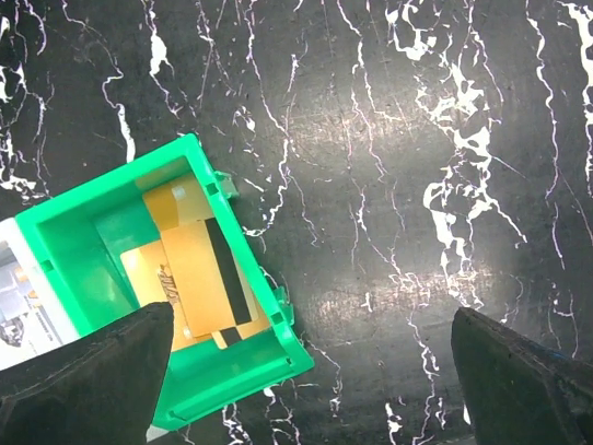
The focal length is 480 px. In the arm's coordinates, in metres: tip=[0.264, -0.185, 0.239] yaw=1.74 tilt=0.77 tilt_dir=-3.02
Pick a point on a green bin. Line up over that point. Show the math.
Green bin: at (240, 370)
Where the gripper would land: (300, 252)
Offset right in the picture ≈ -0.045 m
Offset up in the picture ≈ -0.083 m
Picture right, in the arm's axes = (cos(yaw), sin(yaw)) = (cos(1.74), sin(1.74)) = (-0.168, 0.986)
Picture up, in the arm's axes = (-sin(yaw), cos(yaw)) = (-0.986, -0.168)
Move = offset right · picture right + offset up · picture up = -0.045 · (-0.168, 0.986) + (-0.083) · (-0.986, -0.168) = (0.089, -0.030) m
New position = tip + move = (0.264, -0.185) + (0.089, -0.030) = (0.353, -0.215) m
Length of the move = √(0.089² + (-0.030)²) = 0.094 m
Lined up already (within 0.02 m)? 0.094 ≥ 0.02, so no
